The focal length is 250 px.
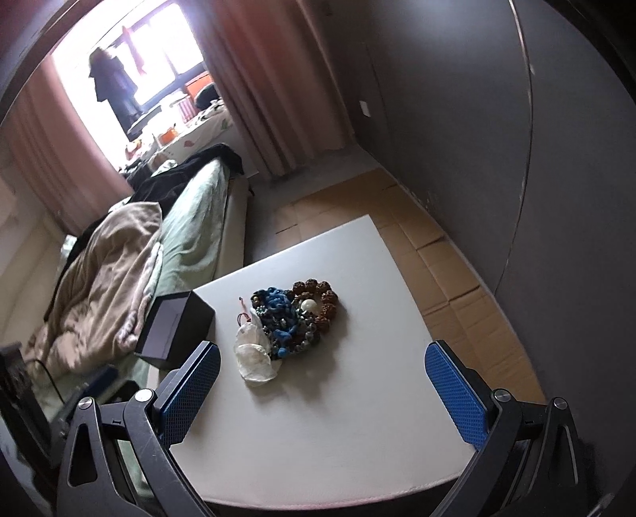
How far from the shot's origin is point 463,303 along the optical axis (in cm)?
67.0

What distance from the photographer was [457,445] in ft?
0.498

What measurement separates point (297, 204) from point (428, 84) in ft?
3.223

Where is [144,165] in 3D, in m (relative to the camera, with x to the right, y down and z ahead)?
(-1.347, -0.822, 1.371)

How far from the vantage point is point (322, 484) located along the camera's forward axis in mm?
169

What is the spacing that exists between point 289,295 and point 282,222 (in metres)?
1.033

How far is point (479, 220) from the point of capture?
1.926 ft

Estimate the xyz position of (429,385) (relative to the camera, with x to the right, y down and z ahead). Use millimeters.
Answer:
(102, 105, 198)

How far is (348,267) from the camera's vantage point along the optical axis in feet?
1.070

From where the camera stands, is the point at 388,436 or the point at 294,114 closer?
the point at 388,436

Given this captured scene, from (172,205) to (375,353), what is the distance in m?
1.025

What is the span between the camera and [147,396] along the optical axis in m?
0.060

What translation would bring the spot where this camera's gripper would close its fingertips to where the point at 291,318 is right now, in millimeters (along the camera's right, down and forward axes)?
(-34, 14, 140)

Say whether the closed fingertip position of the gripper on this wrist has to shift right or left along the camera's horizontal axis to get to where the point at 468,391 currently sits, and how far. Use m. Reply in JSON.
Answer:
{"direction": "right", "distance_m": 0.050}

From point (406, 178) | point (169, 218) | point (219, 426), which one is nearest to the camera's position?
point (219, 426)

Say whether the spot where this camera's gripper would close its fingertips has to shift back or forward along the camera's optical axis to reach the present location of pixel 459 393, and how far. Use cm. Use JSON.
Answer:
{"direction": "back", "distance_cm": 5.8}

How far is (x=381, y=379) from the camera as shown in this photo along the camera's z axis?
0.221m

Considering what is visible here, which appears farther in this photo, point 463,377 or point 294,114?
point 294,114

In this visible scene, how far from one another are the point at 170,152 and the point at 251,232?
93.8cm

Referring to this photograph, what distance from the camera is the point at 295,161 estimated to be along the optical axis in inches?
60.43

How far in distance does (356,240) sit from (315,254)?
6.4 centimetres

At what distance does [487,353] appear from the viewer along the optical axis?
548 millimetres

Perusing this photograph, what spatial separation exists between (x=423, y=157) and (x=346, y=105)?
36.51 inches

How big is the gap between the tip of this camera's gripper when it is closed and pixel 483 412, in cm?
8.9

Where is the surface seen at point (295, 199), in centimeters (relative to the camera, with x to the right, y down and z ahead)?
(-15.2, -43.9, 139.6)

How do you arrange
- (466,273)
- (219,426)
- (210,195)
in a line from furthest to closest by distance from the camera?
(210,195) > (466,273) > (219,426)

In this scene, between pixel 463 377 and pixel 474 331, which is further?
pixel 474 331
